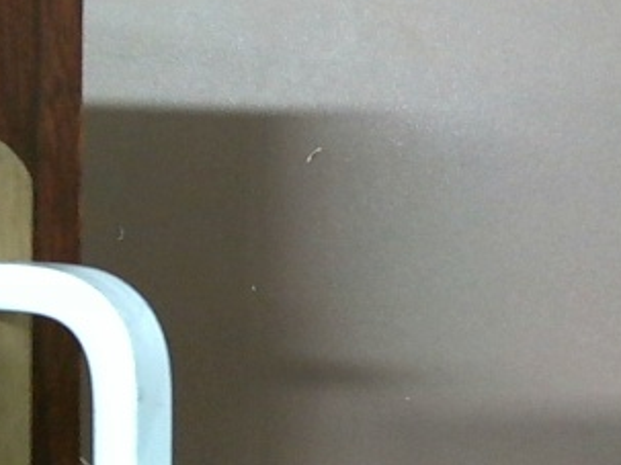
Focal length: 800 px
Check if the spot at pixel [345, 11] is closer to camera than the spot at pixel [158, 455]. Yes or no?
no
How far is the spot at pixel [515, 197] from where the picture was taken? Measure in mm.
286 mm
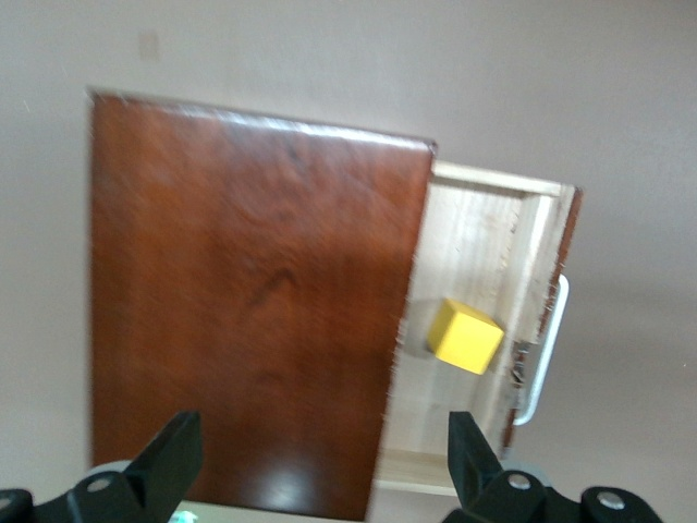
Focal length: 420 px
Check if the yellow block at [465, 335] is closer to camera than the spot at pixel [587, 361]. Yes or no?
yes
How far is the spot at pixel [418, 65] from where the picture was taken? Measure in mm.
493 mm
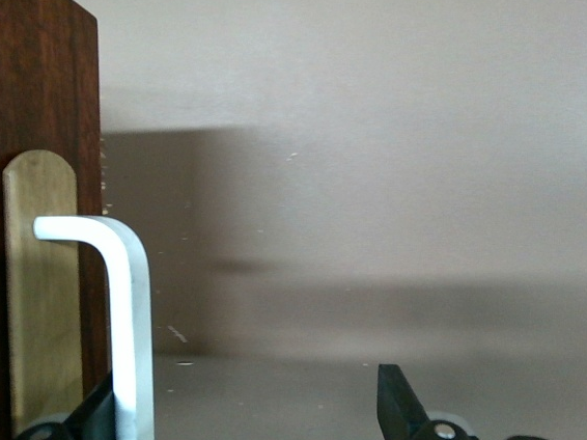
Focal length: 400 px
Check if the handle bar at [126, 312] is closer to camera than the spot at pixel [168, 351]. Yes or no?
yes
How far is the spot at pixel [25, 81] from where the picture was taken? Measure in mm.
132 mm
